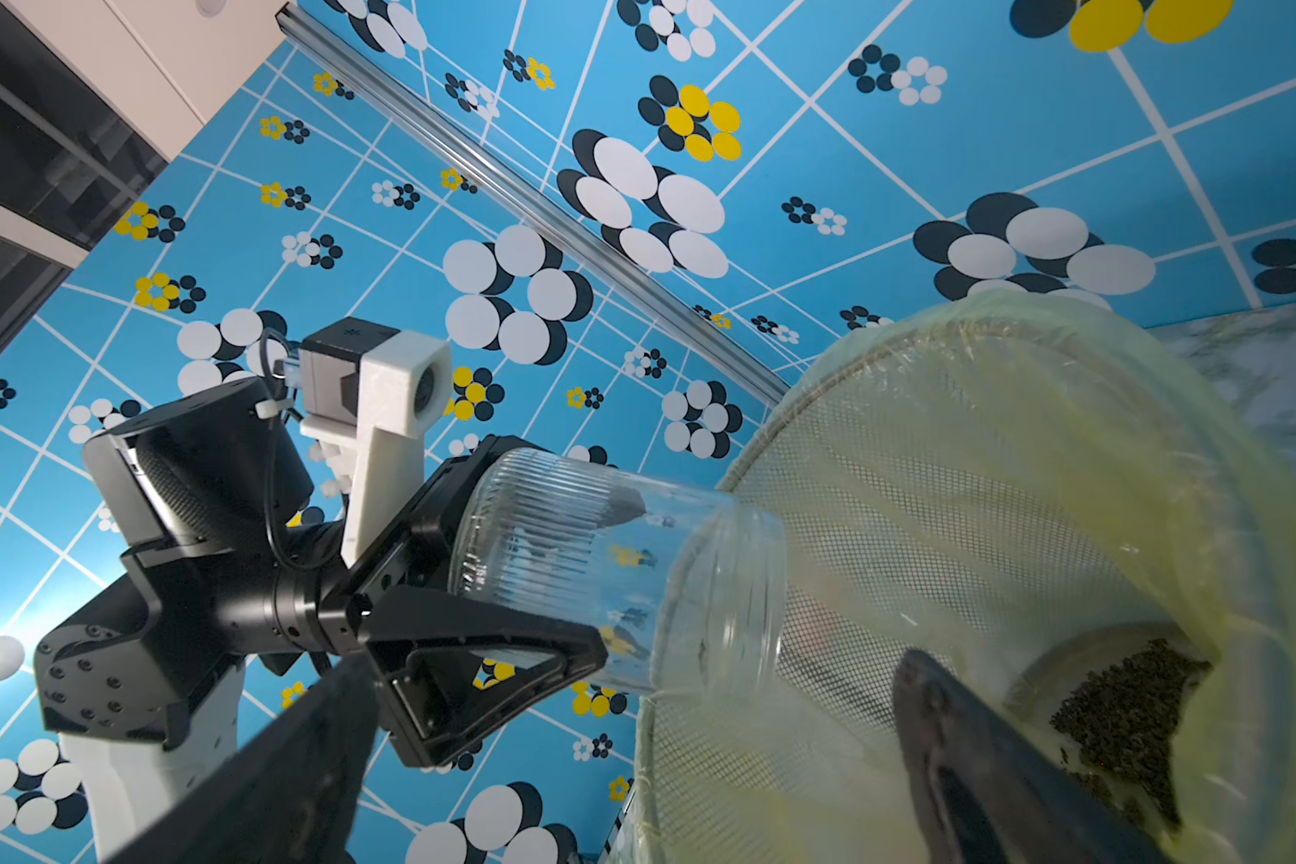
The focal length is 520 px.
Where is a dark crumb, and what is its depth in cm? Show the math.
Position in the image: (1119, 715)
Opposite edges: (1112, 776), (1193, 661)
Apparent span = sqrt((1193 - 1112)^2 + (776 - 661)^2) = 141 px
Real span: about 8.1 cm
Distance from the camera = focal length * real span / apparent span = 520 * 8.1 / 141 = 29.9 cm
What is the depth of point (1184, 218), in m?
0.373
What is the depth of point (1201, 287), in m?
0.404
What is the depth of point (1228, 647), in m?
0.115
